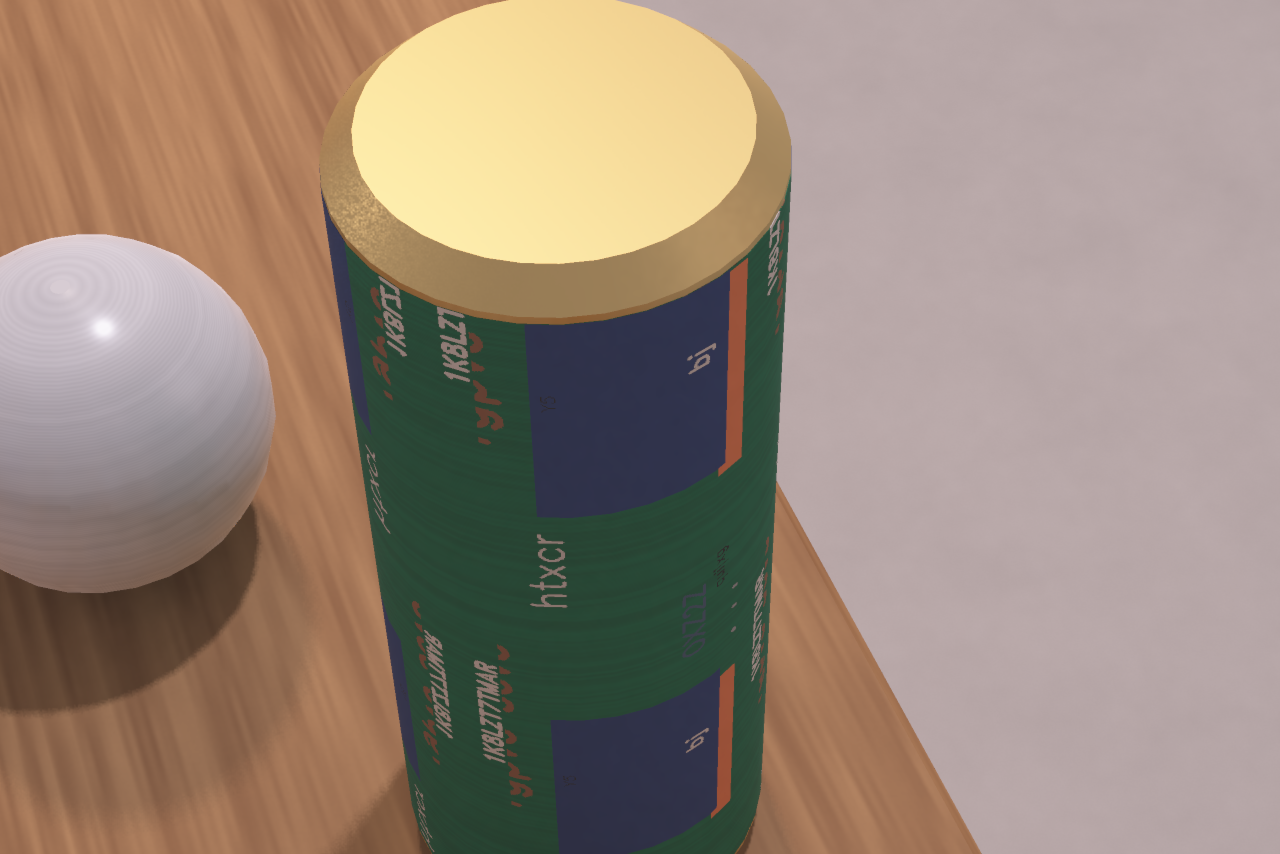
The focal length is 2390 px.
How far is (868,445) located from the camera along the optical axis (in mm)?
1212

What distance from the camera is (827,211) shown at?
1.327 metres

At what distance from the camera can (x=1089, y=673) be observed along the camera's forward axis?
111.7cm

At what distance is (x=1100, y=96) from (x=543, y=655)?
3.774 feet

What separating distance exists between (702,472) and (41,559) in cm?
13.0

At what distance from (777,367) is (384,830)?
0.116 m

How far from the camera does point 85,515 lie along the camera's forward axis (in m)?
0.357

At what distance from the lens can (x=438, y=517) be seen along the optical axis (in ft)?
0.927

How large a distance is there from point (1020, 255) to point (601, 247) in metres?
1.074

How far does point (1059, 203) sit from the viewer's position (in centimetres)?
133.0

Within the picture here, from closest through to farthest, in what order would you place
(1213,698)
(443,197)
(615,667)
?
(443,197)
(615,667)
(1213,698)

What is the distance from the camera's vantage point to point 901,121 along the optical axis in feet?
4.518

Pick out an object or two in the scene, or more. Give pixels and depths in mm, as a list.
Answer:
- can (568, 417): 263 mm

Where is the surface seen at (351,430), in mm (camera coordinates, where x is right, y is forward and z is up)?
(-50, 415, -1)

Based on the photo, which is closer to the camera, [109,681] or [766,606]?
[766,606]

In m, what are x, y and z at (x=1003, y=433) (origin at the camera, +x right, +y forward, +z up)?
(0.185, 1.217, -0.003)

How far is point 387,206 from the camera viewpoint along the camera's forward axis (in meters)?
0.257

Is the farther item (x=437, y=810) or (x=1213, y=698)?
(x=1213, y=698)
